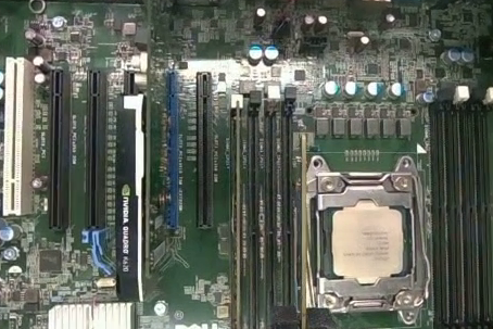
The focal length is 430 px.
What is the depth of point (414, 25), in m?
0.273
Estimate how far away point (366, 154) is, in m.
0.265
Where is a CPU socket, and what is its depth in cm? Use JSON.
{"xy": [369, 261], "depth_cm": 25.5}
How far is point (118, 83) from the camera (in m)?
0.251
